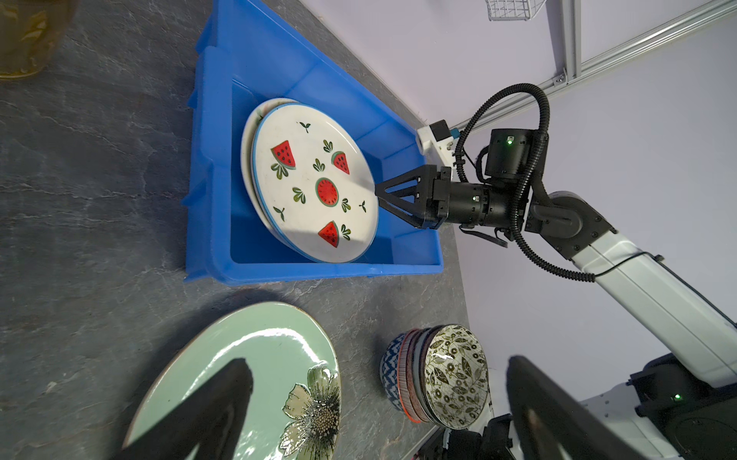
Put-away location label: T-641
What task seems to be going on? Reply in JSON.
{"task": "handling plates in a bin with a robot arm"}
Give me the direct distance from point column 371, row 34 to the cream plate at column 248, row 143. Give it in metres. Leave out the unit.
0.451
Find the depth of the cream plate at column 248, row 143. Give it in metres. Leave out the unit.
0.276
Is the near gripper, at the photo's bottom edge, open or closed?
The near gripper is open.
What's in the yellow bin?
The bin is blue; it holds plates.
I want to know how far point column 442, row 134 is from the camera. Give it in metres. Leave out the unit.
0.385
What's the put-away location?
The put-away location is T-641.
